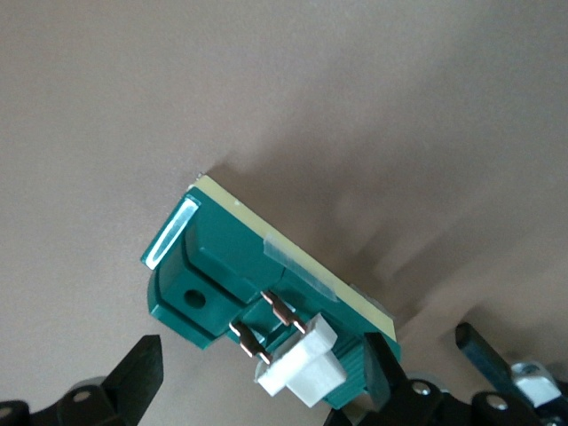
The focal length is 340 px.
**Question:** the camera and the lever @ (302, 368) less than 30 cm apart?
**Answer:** yes

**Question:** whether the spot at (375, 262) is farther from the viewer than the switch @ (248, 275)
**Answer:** yes

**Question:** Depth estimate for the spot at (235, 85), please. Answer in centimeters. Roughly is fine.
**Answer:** approximately 14 cm

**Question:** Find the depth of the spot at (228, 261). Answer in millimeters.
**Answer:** approximately 127 mm

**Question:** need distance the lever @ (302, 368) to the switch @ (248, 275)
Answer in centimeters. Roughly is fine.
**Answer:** approximately 5 cm

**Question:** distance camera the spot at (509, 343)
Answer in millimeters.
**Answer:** approximately 169 mm

